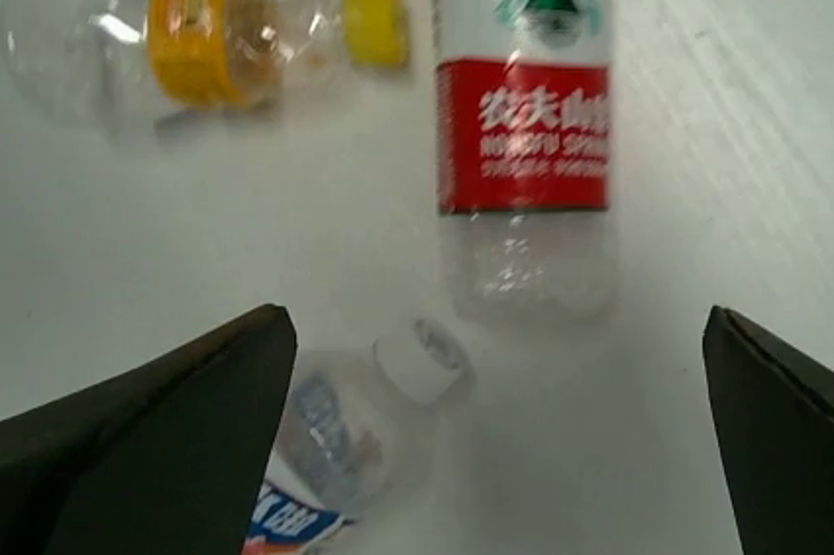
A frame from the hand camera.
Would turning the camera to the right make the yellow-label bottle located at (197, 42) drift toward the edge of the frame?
yes
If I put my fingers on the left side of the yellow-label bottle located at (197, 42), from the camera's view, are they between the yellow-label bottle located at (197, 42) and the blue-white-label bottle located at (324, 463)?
no
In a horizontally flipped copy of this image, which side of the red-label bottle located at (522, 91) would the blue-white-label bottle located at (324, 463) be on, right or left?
right
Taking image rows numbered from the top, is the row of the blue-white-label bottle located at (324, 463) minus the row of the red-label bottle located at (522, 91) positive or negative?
positive
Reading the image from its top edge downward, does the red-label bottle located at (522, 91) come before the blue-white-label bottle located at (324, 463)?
yes
